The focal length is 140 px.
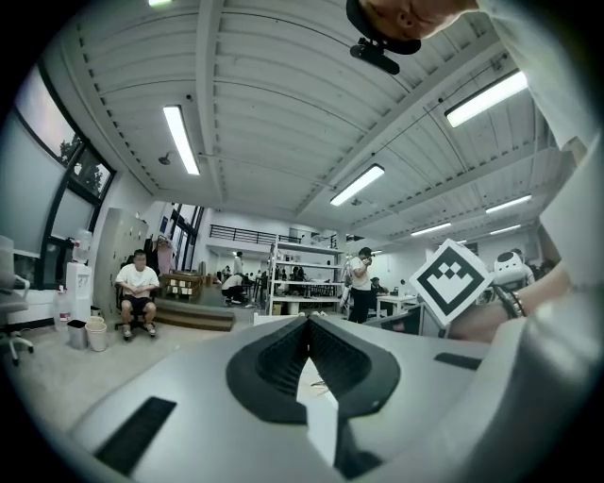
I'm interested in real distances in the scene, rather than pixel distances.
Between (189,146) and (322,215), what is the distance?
3.403m

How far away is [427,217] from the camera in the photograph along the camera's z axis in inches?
131.40

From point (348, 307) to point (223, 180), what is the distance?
4069 millimetres

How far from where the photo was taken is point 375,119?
1.228 m

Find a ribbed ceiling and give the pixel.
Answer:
(265, 104)

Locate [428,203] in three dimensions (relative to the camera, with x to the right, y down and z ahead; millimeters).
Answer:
(2957, -999, 2681)

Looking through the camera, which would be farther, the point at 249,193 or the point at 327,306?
the point at 327,306

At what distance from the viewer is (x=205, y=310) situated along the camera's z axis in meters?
2.518

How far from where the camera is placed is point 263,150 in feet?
6.016

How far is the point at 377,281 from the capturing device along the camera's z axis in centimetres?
377.6

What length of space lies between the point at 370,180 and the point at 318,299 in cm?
264.1

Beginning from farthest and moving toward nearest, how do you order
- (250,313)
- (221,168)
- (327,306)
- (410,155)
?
(327,306) > (250,313) > (221,168) > (410,155)

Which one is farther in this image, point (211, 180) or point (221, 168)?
point (211, 180)

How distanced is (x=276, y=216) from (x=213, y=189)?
5.446 feet

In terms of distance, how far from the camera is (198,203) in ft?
9.467

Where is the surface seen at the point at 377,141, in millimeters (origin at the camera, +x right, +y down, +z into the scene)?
(867, -1234, 1352)

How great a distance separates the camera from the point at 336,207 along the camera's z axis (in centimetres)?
345.8

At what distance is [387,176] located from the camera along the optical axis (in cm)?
216.3
